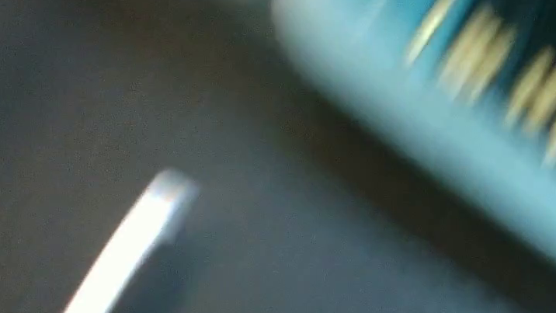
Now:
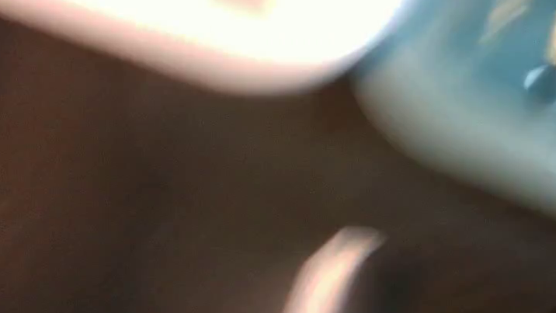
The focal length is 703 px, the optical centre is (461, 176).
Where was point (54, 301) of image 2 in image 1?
out of view
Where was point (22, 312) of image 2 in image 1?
out of view
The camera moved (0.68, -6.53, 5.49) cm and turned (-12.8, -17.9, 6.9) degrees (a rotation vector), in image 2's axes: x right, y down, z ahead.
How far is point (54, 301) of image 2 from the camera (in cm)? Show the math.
Match in image 1: out of view, so can't triangulate
Estimated depth ≈ 26.9 cm
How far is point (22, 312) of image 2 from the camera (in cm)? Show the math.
Match in image 1: out of view, so can't triangulate
Estimated depth ≈ 27.1 cm
